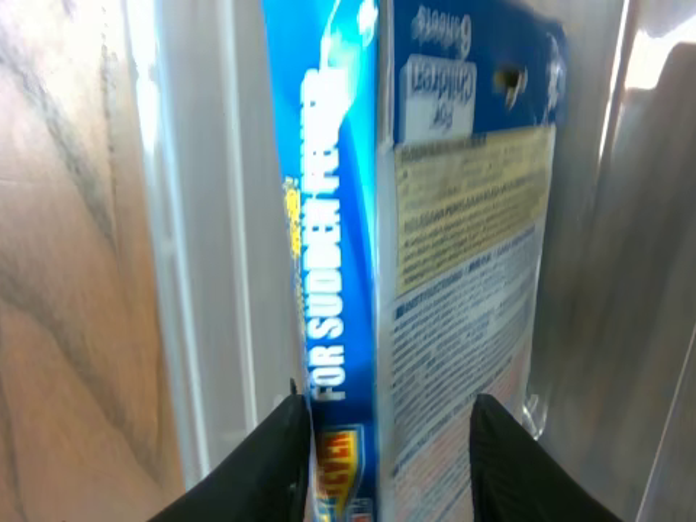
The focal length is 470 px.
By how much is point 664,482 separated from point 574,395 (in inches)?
3.03

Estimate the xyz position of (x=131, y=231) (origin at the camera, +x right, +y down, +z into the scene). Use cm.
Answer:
(-8.1, -1.1, 18.4)

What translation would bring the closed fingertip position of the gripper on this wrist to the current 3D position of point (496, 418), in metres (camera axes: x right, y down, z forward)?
(0.017, -0.007, -0.015)

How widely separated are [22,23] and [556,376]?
9.43 inches

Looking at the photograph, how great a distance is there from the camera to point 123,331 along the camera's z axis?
0.652 ft

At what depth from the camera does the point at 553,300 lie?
190 mm

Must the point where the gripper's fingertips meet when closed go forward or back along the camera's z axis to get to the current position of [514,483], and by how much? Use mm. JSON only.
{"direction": "back", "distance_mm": 32}

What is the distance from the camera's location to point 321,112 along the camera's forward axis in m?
0.072

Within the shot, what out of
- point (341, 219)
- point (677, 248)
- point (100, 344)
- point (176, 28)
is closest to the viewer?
point (341, 219)

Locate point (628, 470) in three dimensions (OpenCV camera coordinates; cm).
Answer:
(13.8, 10.4, 21.9)

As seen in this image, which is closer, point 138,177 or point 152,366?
point 138,177

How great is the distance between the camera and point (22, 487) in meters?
0.225

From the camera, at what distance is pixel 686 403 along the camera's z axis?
0.206 meters

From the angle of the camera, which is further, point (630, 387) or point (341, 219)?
point (630, 387)

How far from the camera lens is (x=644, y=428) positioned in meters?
0.211

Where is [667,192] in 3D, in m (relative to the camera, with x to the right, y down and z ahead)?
(0.126, -0.027, 0.173)

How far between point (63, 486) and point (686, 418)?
0.292 m

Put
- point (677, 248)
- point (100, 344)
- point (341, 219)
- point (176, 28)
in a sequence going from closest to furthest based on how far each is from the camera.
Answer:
point (341, 219) < point (176, 28) < point (677, 248) < point (100, 344)

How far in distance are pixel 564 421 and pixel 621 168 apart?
11.7 cm

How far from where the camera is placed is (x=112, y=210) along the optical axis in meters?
0.182

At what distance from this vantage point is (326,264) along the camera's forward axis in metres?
0.078

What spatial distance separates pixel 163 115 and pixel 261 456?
13.8 cm

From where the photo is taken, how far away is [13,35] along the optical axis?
16.3 centimetres

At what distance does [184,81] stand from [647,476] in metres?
0.271

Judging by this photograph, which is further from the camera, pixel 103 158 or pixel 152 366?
pixel 152 366

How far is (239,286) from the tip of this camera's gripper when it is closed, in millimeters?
112

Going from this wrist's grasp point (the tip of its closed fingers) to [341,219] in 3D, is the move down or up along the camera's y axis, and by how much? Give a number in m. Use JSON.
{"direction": "up", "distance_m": 0.041}
